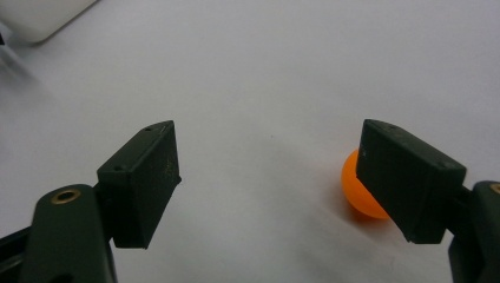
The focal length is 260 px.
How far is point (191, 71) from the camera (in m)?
0.232
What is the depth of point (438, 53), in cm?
19.1
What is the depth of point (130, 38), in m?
0.279
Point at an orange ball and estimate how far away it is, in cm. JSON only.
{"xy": [360, 197], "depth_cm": 13.4}
